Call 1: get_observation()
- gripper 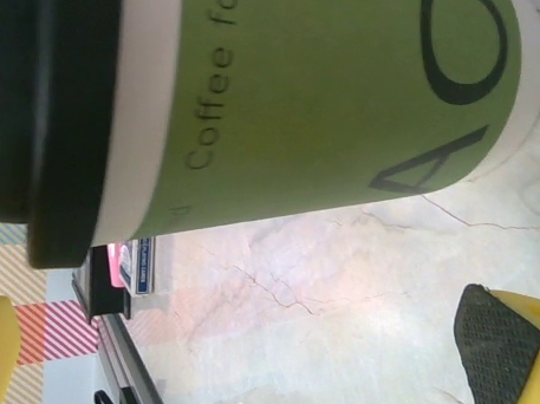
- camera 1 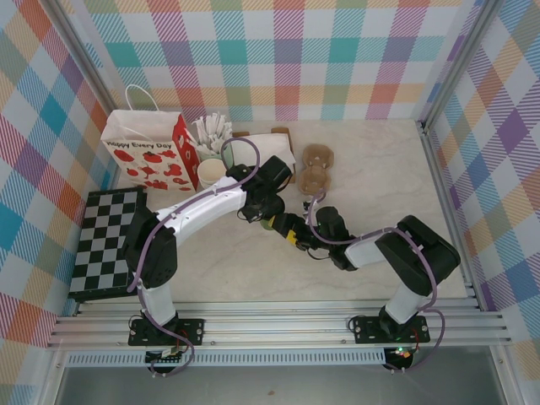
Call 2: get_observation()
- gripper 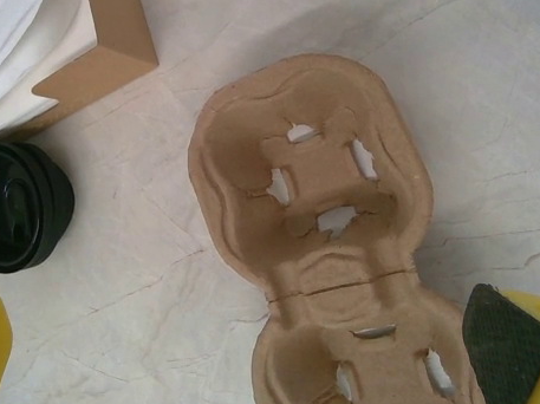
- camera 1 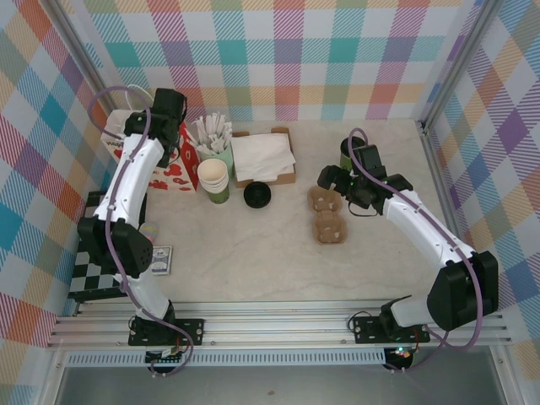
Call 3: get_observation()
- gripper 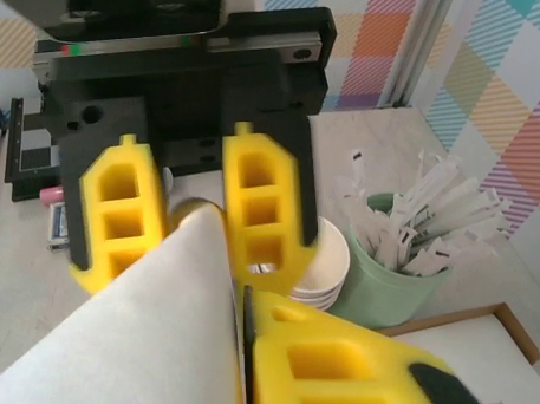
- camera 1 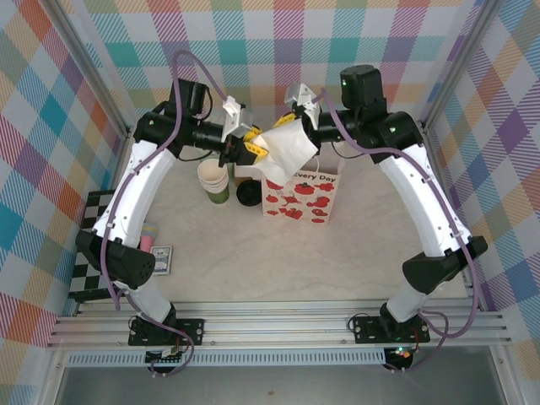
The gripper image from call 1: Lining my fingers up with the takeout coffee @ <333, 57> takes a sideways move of 0.015 meters right.
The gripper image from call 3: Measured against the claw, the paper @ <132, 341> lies left.
